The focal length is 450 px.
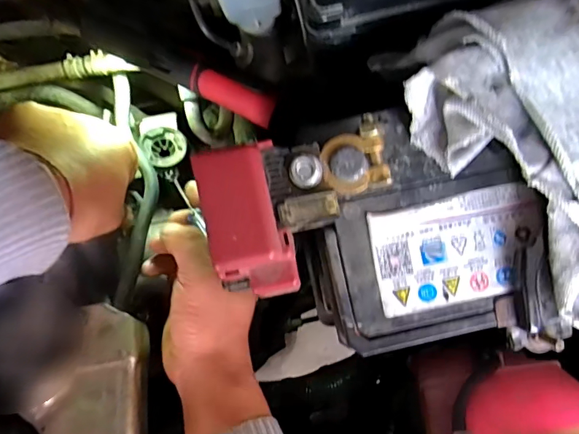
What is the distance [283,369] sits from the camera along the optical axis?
100.7 cm

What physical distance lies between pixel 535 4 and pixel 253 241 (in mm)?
176

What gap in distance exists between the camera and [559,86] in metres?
0.197

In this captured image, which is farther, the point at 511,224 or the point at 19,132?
the point at 19,132

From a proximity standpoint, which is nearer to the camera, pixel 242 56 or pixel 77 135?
pixel 77 135

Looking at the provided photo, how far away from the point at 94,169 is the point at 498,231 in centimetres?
24.5

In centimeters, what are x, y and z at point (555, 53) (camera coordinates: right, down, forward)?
(12.2, -7.5, 19.7)

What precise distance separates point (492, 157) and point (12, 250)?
0.812 feet

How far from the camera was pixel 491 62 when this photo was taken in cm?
20.4

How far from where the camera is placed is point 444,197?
23.0cm

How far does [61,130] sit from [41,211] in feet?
0.258

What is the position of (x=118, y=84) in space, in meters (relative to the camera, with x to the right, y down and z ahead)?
(-0.134, -0.104, 0.387)

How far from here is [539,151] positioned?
0.652 feet

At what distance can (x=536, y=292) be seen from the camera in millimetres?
213

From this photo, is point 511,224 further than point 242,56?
No

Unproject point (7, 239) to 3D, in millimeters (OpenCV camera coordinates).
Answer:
(-134, 12, 235)

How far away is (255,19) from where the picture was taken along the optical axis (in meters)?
0.337

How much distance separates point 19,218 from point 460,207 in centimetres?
22.1

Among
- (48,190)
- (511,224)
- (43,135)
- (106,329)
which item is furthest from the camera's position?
(106,329)

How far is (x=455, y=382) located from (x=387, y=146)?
0.842ft

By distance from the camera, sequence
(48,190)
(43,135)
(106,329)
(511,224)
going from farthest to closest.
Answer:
(106,329), (43,135), (48,190), (511,224)

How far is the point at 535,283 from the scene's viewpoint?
213 mm

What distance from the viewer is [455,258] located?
22.8 centimetres
